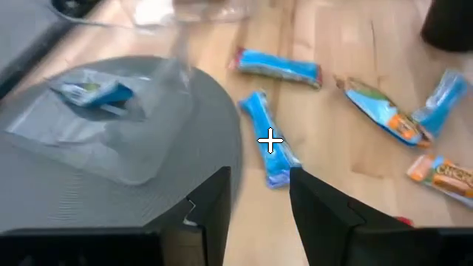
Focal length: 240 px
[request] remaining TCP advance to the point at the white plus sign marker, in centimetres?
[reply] about 15 cm
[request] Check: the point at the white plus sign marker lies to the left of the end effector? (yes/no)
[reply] no
